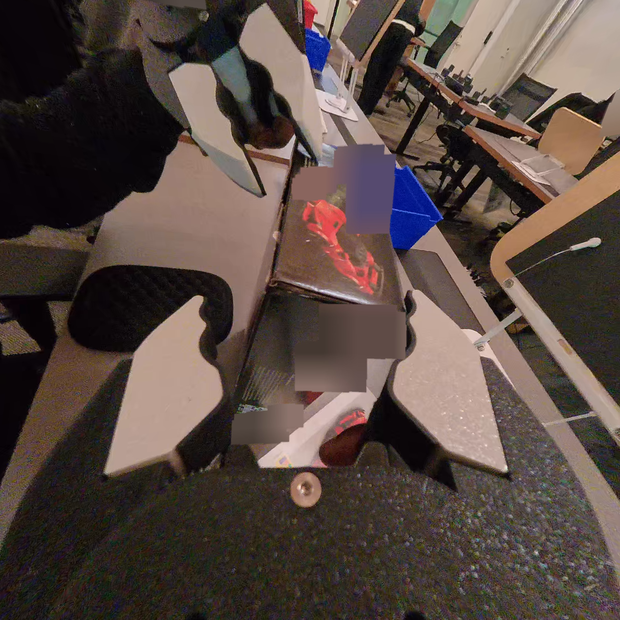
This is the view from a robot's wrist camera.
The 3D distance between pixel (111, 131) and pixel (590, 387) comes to 54.9 cm.
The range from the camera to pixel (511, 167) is 154.2 cm.
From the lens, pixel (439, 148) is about 357.1 cm away.
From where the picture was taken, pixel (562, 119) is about 142.4 cm away.
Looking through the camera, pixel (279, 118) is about 20.1 cm away.
